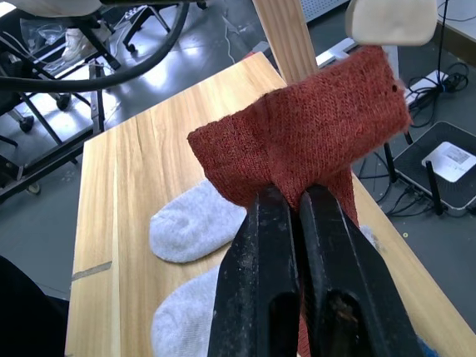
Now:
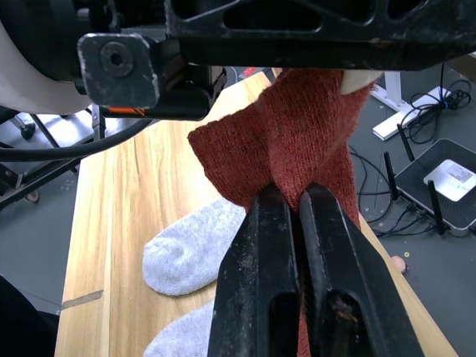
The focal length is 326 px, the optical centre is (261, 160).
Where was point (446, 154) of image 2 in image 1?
[444, 136]
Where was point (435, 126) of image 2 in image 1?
[433, 110]
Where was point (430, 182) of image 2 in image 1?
[428, 163]
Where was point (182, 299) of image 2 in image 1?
[189, 266]
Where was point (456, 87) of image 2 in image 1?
[453, 70]
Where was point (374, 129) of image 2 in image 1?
hidden
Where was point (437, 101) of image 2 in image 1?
[434, 84]
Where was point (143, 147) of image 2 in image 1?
[145, 128]
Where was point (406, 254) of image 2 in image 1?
[405, 234]
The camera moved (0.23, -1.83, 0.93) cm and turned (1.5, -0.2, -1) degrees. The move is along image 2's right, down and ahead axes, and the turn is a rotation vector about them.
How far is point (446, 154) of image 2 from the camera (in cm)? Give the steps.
Same point in image 1: (444, 136)
Lens distortion: small
Corrected for the turn = (444, 136) rotated by (-1.5, 0.2, 1) degrees = (446, 148)
Disparity in y = 148 - 154 = -6 px, too small to triangulate
Depth ≈ 94.7 cm
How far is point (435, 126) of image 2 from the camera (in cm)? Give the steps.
Same point in image 1: (433, 110)
Lens distortion: small
Corrected for the turn = (433, 110) rotated by (-1.5, 0.2, 1) degrees = (435, 122)
Disparity in y = 122 - 126 = -4 px, too small to triangulate
Depth ≈ 105.7 cm
